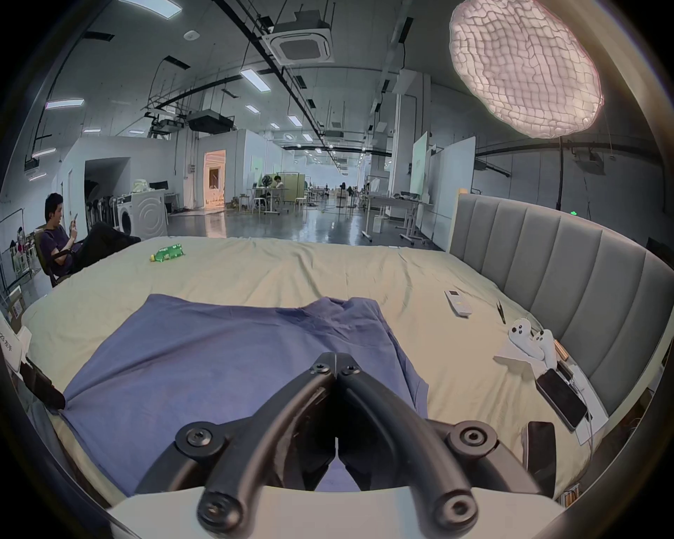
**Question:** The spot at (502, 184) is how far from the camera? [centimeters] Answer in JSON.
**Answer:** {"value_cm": 594.8}

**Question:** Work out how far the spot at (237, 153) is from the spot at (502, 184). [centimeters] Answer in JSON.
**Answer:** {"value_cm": 1040.9}

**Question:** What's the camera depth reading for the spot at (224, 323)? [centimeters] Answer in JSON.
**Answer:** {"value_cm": 36.8}

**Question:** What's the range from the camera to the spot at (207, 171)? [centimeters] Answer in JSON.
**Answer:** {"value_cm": 584.9}

